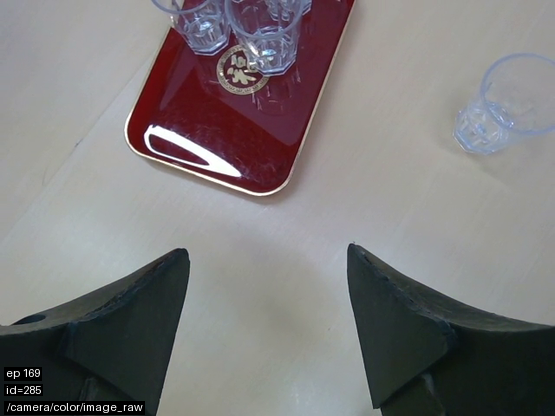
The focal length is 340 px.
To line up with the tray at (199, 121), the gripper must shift left.
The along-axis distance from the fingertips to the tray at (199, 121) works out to 20cm.
